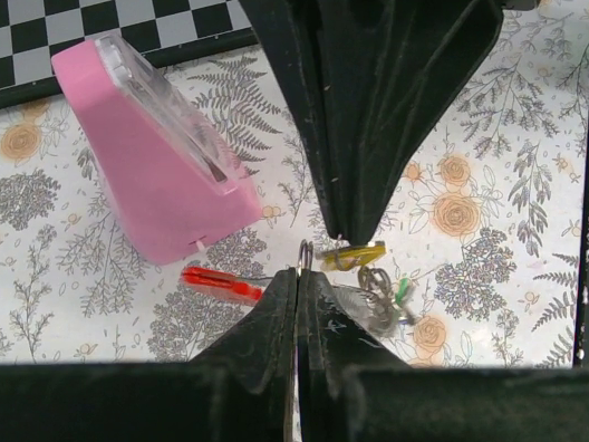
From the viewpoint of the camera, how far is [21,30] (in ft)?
1.575

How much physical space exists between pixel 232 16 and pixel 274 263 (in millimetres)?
248

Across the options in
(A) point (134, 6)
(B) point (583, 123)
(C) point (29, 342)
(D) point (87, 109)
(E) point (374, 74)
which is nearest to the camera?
(E) point (374, 74)

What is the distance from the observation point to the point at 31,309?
0.415m

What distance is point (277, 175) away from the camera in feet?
1.434

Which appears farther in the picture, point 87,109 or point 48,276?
point 48,276

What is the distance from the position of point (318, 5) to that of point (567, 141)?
1.333 feet

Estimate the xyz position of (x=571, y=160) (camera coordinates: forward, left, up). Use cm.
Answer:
(42.3, -25.1, 5.5)

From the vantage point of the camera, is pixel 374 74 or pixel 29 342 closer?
pixel 374 74

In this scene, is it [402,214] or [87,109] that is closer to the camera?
[87,109]

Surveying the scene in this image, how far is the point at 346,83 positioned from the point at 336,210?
4.3 centimetres

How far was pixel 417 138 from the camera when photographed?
146 millimetres

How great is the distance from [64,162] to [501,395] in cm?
48.7

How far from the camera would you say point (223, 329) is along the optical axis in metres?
0.398

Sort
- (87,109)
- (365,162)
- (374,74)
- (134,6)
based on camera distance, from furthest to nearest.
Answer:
(134,6) → (87,109) → (365,162) → (374,74)

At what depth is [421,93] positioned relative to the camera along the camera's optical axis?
14.2cm

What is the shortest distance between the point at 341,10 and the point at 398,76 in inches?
1.32

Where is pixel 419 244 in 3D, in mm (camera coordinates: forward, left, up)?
(409, -108, -21)

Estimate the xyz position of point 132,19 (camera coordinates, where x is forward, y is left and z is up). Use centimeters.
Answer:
(47.6, 15.9, 19.8)

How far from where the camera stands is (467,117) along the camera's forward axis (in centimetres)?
44.2

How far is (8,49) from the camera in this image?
0.474 m

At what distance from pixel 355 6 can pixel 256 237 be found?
1.089 ft

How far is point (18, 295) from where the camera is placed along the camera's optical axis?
0.419 metres
